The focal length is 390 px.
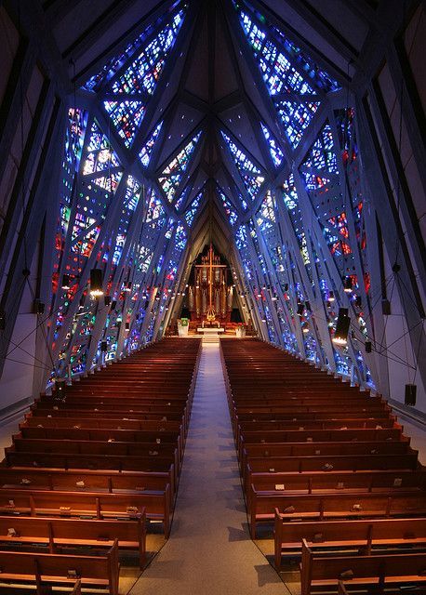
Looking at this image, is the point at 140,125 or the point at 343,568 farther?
the point at 140,125

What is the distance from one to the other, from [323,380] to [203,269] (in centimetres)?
2849

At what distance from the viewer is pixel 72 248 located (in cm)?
1196

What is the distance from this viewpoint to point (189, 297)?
42562mm

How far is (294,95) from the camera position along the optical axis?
40.8ft

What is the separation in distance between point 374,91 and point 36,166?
7.25 m

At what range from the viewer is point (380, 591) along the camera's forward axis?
3580mm

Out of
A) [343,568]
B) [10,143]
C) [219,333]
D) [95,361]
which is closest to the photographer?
[343,568]

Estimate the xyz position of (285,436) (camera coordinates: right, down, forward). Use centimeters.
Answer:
(136, 262, 729)

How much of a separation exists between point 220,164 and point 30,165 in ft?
67.8

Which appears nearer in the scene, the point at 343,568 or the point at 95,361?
the point at 343,568

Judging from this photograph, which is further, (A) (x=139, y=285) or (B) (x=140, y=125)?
(A) (x=139, y=285)

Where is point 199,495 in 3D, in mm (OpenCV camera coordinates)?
(-216, 3161, 6188)

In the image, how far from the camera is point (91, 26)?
8.42 m

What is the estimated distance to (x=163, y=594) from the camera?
3.90 m

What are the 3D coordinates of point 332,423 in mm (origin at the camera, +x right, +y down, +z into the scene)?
(2508, 2645, 8117)

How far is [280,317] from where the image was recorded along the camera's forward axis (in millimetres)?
23000

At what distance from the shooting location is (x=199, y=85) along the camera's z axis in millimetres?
18703

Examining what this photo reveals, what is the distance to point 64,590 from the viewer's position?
13.0 ft

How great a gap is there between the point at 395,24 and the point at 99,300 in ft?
40.7

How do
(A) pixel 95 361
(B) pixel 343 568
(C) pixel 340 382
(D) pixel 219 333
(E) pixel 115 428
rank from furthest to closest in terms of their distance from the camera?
(D) pixel 219 333 → (A) pixel 95 361 → (C) pixel 340 382 → (E) pixel 115 428 → (B) pixel 343 568

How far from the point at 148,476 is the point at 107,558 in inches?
79.7

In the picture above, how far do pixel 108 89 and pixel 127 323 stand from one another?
11.4m
